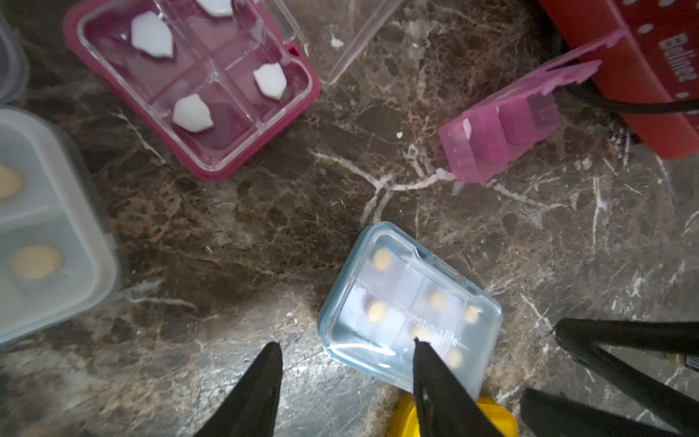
the blue rectangular plastic pillbox at (x=399, y=296) - width: 7 centimeters
depth at the blue rectangular plastic pillbox at (x=399, y=296): 15 centimeters
